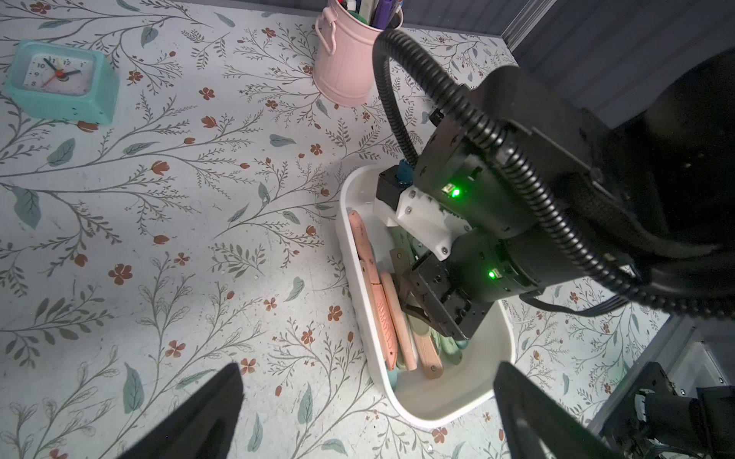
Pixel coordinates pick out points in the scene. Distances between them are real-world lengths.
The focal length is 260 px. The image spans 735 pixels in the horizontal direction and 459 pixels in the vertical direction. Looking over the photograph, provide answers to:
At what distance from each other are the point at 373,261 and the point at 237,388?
0.213 m

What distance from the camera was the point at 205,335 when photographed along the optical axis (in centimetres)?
23.5

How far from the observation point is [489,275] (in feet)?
0.613

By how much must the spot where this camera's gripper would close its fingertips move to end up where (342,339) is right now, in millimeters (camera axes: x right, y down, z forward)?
(-27, 61, 183)

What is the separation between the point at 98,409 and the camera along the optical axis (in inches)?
7.71

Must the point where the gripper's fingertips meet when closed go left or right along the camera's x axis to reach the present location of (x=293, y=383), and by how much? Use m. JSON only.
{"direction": "left", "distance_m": 0.071}

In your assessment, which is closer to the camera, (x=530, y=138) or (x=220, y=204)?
(x=530, y=138)

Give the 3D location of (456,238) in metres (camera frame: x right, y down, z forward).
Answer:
(0.076, 0.007, 0.220)

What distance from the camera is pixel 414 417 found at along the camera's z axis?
0.706 feet

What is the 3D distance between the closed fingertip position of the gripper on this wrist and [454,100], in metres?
0.109

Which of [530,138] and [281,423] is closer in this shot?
[530,138]

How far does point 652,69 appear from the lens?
50.8 cm

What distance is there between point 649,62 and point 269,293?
0.798 metres

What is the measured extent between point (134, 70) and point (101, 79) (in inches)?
2.09

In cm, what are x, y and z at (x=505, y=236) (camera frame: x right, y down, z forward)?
(8.0, 0.4, 14.9)

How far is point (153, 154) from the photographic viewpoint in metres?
0.270

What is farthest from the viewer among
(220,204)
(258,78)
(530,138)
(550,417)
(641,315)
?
(641,315)

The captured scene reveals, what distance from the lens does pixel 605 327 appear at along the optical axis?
0.441m

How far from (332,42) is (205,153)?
19.5 cm

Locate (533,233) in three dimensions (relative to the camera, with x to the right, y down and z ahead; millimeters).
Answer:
(95, 2, 147)

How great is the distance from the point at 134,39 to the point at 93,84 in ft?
0.342

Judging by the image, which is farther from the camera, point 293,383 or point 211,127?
point 211,127

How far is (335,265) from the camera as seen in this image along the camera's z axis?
30.2 cm

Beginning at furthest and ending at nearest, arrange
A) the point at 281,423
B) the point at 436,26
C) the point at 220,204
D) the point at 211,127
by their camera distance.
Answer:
the point at 436,26, the point at 211,127, the point at 220,204, the point at 281,423

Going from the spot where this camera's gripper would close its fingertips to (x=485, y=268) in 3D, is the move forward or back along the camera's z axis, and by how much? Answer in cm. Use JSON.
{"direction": "forward", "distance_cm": 9.3}

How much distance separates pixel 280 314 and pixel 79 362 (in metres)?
0.150

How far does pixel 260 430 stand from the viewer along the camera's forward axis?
22.7cm
